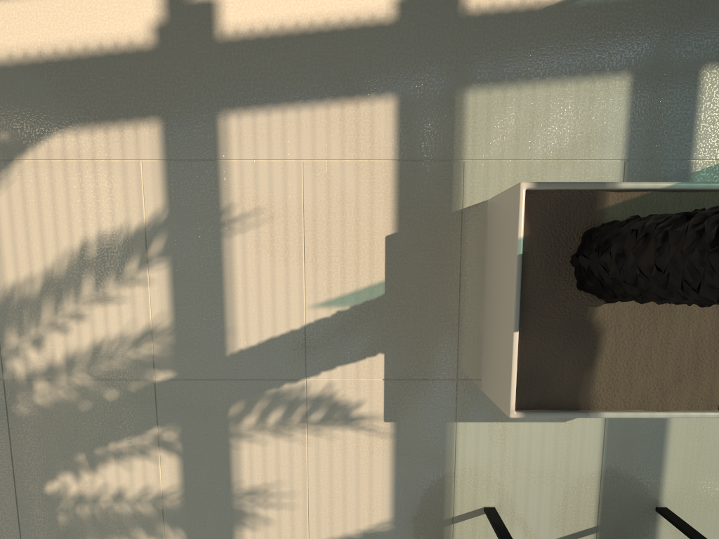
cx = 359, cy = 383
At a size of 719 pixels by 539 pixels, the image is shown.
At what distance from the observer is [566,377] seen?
8.86ft

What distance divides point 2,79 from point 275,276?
165 centimetres

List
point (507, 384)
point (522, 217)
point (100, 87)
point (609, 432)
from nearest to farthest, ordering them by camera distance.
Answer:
point (522, 217) < point (507, 384) < point (100, 87) < point (609, 432)

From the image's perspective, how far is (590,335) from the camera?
8.75 ft

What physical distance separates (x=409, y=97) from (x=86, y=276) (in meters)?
1.91

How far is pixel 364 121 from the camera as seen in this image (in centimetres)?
308

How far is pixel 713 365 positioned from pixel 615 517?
1.15 m

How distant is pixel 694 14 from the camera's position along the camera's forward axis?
2.99m

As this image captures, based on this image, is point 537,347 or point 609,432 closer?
point 537,347

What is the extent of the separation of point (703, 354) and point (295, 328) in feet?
6.38

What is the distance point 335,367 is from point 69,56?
2.03 metres

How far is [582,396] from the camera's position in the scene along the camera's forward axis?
272 cm

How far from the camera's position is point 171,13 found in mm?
2989

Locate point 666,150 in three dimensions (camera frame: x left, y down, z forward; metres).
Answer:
(-1.56, -1.18, 3.11)

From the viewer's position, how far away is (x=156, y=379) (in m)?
3.33

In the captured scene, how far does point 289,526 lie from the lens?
3478 mm

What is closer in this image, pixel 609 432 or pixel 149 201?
pixel 149 201

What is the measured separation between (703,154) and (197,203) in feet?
8.50

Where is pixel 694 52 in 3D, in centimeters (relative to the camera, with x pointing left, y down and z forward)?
(-165, -163, 302)

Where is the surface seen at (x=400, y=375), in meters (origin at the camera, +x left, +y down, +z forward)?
(-0.22, -0.04, 3.32)

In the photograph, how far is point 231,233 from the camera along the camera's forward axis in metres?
3.18

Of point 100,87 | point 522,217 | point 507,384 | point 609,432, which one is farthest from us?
point 609,432

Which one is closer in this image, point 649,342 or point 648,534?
point 649,342
